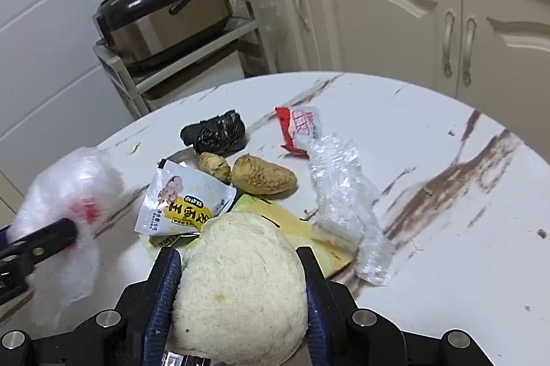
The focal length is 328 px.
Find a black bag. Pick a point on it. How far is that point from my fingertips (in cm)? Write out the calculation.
Where the fingertips would meet: pixel (236, 265), depth ≈ 12.9 cm
Black bag: pixel (215, 133), depth ≈ 28.4 cm
Ahead = object depth − fingertip depth = 28.4 − 12.9 = 15.5 cm
Right of the fingertips ≈ -1.7 cm
Down from the fingertips ≈ -7.3 cm
Total distance = √(ahead² + right² + down²) = √(15.5² + (-1.7)² + (-7.3)²) = 17.2 cm
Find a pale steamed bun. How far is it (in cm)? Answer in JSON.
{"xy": [242, 289], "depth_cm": 9.5}
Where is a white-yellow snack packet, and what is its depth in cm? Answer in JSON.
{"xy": [183, 204], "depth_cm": 21.3}
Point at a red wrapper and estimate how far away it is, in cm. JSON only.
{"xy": [297, 128], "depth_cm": 27.5}
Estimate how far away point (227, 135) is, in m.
0.28
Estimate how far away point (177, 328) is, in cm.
9.3
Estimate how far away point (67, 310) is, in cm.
22.6
